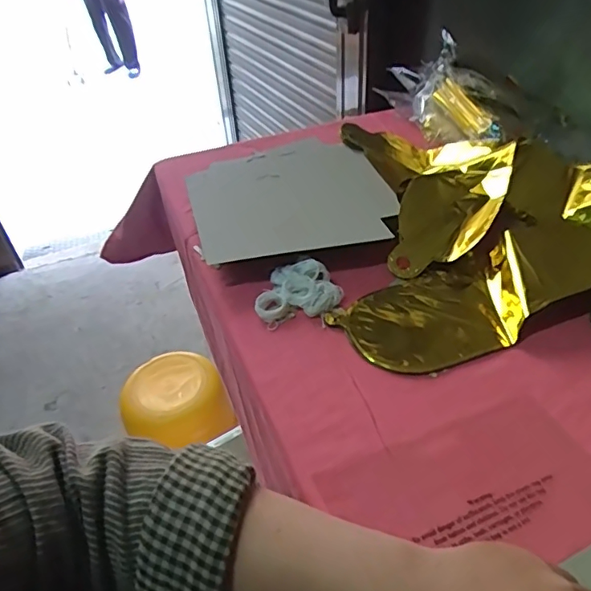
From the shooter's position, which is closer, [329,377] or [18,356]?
[329,377]

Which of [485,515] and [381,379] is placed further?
[381,379]

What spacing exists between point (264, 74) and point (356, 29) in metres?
0.787

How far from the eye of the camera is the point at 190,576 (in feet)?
0.860

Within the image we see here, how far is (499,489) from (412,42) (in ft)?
2.797

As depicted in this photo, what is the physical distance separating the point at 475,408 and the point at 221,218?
1.251 feet

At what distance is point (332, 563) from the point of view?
0.261 metres

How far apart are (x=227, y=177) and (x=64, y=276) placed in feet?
4.659

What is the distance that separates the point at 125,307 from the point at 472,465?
148.4 cm

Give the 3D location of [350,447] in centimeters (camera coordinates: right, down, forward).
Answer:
(4.1, 11.2, 38.2)

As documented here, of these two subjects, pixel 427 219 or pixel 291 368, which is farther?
pixel 427 219

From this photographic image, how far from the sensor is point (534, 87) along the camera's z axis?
781mm

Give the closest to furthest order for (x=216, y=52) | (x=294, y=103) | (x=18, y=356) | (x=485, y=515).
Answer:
(x=485, y=515) < (x=216, y=52) < (x=18, y=356) < (x=294, y=103)

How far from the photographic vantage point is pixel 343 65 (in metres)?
1.003

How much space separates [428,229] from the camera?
1.853 feet

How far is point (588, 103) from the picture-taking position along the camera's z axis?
71.7 cm

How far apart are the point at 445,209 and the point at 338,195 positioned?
0.527 feet

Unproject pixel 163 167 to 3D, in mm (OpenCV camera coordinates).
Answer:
(-176, -170, 691)

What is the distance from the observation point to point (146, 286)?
1.743 meters

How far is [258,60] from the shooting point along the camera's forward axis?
1628 mm

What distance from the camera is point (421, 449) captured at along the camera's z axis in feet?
1.263

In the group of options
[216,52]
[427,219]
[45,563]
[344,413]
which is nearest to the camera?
[45,563]

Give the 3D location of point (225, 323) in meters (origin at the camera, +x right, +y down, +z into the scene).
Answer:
(-0.066, 0.026, 0.489)
